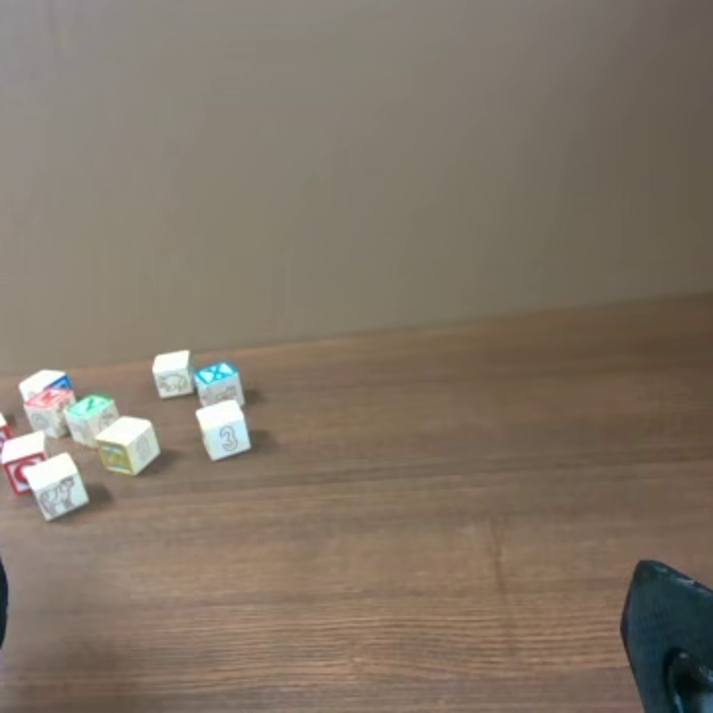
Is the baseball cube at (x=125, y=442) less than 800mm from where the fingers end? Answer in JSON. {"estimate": true}
